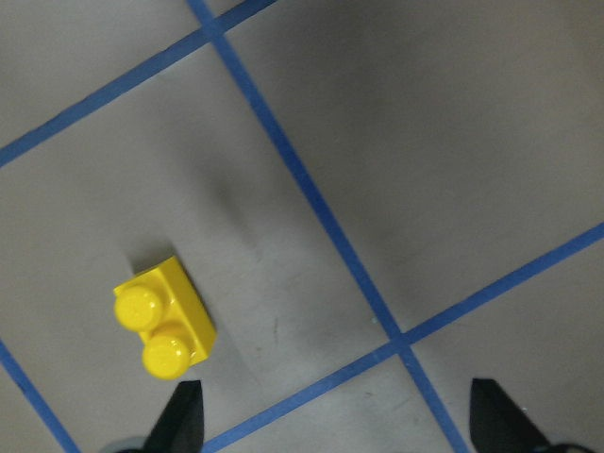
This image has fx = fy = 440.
- spatial distance the surface at <334, 77> to the surface at <348, 35>: 1.1 in.
- the surface at <360, 387> range from camera: 11.9 in.
- the surface at <334, 77> depth: 10.9 in.
- the surface at <538, 137> camera distance: 11.2 in.
- the surface at <348, 35> depth from viewpoint: 10.7 in.
